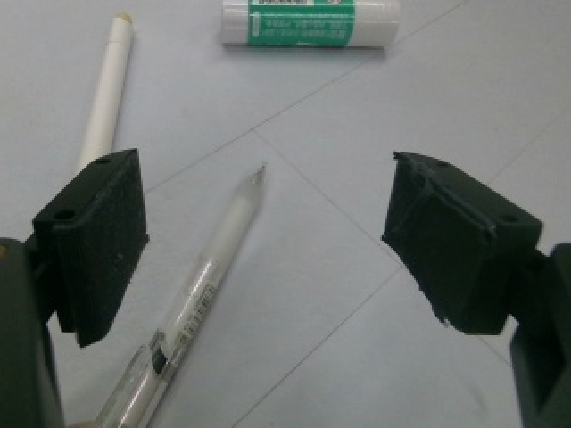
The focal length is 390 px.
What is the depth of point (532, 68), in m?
0.22
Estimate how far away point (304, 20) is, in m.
0.20
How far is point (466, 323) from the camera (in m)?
0.08
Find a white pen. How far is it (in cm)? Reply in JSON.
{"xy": [106, 95], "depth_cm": 18.7}
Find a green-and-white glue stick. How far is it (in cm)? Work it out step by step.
Location: (313, 22)
Edges: (222, 24), (398, 24)
Span in pixels = 398 - 222 = 176 px
Actual span ~ 9.5 cm
Depth = focal length * actual span / span in pixels = 390 * 9.5 / 176 = 21.1 cm
